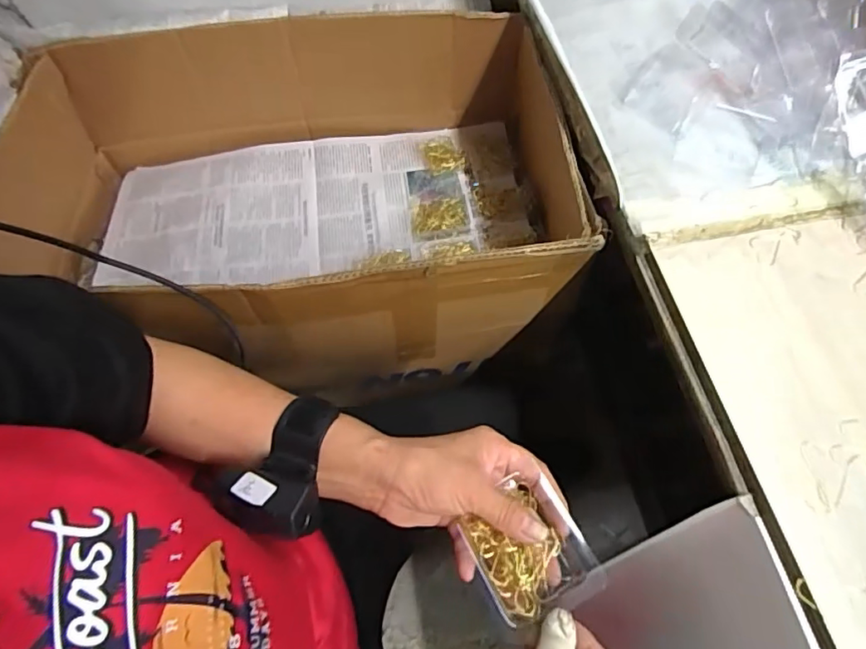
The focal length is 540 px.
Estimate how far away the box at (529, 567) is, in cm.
36.1
